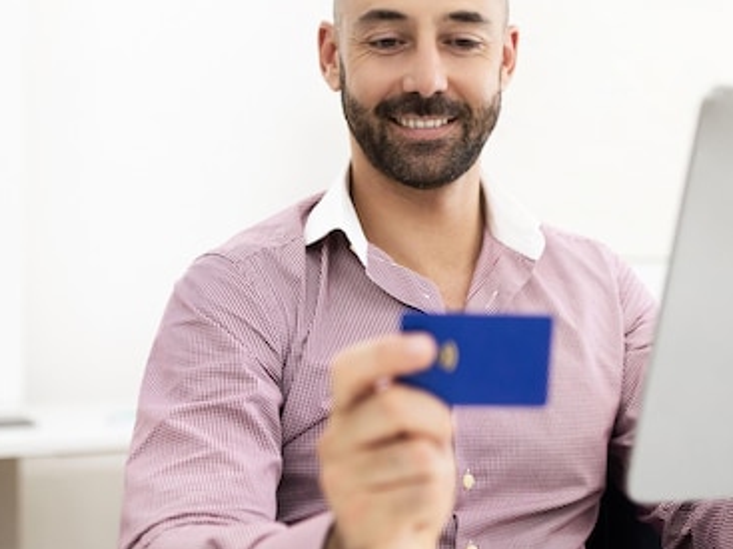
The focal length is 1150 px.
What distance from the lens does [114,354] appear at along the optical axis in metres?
2.84

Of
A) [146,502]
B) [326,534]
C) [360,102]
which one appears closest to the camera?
[326,534]

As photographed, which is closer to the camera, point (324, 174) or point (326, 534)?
point (326, 534)

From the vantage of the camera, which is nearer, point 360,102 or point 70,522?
point 360,102

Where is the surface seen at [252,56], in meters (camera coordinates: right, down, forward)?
(-0.28, -0.54, 2.87)

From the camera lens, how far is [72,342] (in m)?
2.82

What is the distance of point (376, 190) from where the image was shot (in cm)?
159

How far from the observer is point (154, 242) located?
2.84 m

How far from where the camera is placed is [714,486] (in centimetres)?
99

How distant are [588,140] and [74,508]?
5.39 ft

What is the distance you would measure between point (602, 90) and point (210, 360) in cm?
209

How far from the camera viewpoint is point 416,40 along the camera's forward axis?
1497 mm

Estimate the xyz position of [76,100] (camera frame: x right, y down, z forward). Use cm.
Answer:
(-69, -41, 276)

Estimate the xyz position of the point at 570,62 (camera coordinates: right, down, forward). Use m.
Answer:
(0.56, -0.59, 3.13)

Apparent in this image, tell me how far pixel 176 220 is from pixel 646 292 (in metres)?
1.48

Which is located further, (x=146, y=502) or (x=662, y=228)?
(x=662, y=228)

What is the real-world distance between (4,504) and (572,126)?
1737 mm

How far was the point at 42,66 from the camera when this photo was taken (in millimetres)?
2720

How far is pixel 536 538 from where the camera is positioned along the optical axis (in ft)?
4.73

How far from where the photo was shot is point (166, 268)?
2.85m

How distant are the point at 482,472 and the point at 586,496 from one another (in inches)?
6.2

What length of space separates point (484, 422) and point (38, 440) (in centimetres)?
112

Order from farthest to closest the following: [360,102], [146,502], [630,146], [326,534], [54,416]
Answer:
[630,146] > [54,416] > [360,102] > [146,502] > [326,534]
